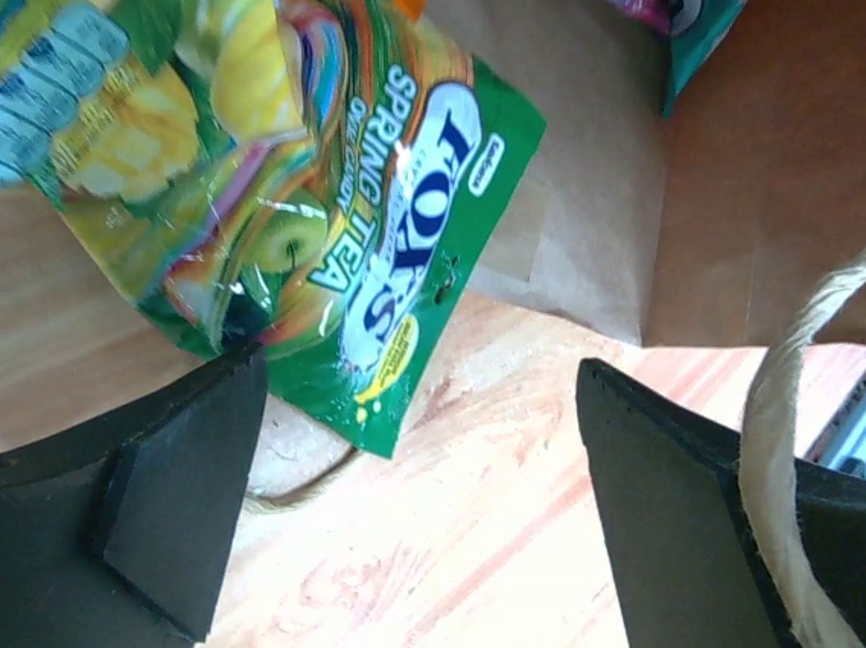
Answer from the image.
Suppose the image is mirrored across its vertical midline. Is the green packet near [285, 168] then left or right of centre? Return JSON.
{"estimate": "right"}
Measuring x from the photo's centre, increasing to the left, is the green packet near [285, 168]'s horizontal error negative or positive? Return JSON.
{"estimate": "positive"}
